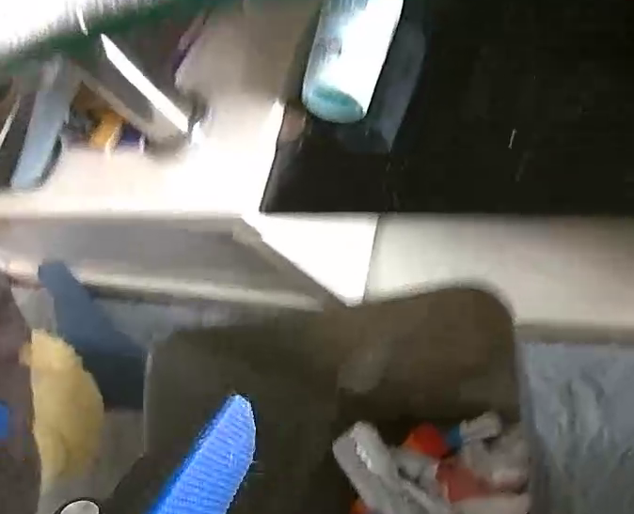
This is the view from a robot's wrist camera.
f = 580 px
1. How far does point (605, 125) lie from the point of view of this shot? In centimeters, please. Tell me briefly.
Point (605, 125) is at a depth of 24.7 centimeters.
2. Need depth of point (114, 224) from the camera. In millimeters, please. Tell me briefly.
Looking through the camera, point (114, 224) is about 399 millimeters away.
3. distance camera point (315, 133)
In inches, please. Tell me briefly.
Relative to the camera, point (315, 133) sits at a depth of 12.8 inches.
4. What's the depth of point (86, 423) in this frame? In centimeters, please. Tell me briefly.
Point (86, 423) is at a depth of 49.0 centimeters.
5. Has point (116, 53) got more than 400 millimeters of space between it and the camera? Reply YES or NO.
NO.
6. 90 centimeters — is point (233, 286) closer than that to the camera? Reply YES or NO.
YES.
